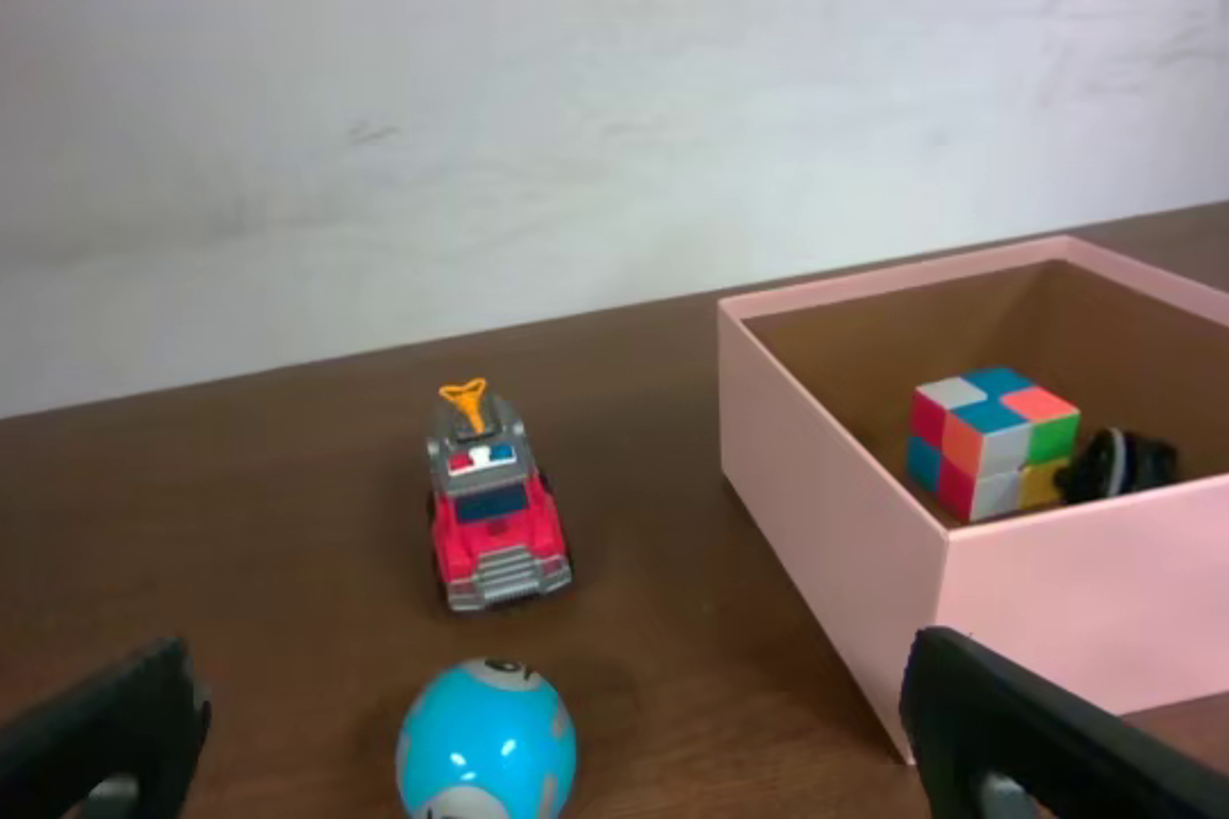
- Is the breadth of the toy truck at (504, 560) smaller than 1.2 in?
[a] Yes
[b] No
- b
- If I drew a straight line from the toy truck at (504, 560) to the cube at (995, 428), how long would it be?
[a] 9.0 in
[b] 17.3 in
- a
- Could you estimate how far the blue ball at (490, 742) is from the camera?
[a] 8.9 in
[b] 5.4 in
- a
